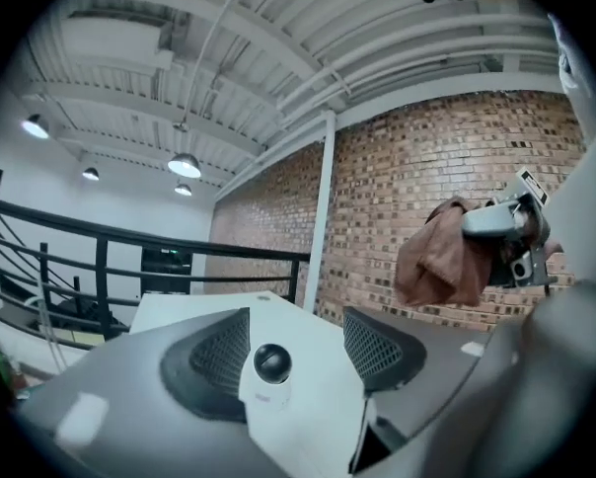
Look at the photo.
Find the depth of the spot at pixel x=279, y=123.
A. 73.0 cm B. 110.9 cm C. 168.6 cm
C
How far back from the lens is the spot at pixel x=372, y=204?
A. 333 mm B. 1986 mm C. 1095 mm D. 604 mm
C
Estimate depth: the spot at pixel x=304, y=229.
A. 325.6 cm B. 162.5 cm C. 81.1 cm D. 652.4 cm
B
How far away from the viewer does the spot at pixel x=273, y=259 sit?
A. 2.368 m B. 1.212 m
B
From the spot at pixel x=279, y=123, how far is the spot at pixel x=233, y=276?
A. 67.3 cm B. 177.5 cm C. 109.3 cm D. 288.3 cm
D
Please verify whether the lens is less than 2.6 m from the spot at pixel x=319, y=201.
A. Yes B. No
A
